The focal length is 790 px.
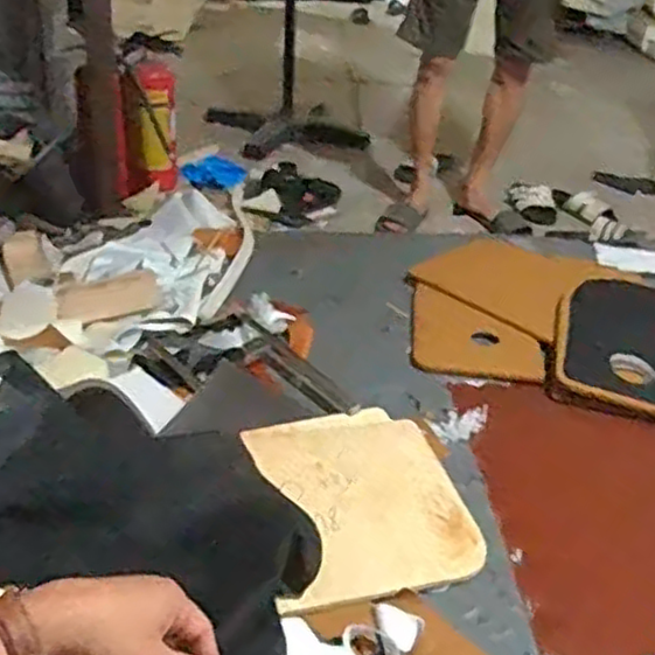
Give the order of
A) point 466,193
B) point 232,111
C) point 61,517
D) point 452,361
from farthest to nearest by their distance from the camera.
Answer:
point 232,111, point 466,193, point 452,361, point 61,517

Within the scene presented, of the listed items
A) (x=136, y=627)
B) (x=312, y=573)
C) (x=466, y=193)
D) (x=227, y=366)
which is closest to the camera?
(x=136, y=627)

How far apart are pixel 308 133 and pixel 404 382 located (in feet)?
4.47

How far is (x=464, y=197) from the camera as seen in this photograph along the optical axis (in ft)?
7.40

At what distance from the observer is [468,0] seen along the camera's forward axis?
1.93 meters

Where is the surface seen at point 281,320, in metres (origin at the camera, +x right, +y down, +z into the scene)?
(-0.089, -0.014, 1.545)

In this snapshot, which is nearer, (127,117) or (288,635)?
(288,635)

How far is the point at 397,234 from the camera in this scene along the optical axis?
208.8 centimetres

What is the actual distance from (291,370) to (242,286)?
1.072 feet

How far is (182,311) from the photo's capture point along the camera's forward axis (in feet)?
5.10

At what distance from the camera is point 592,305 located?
159.0 cm

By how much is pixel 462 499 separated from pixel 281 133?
167.8 centimetres

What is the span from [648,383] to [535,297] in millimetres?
308

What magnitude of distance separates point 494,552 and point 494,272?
2.488 feet

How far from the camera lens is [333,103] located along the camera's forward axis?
276.0cm

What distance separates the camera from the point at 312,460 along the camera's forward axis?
1218mm

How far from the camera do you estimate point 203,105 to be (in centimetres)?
260.4

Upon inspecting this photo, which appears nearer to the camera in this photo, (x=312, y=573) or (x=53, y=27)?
(x=312, y=573)

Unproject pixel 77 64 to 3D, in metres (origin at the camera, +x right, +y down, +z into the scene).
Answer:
(-0.622, -0.654, 1.956)

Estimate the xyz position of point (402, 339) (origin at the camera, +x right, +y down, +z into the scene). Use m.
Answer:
(0.149, 0.023, 1.582)

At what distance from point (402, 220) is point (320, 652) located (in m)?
1.36

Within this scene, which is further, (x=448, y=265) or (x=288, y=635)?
(x=448, y=265)

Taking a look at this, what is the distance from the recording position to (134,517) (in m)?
0.98
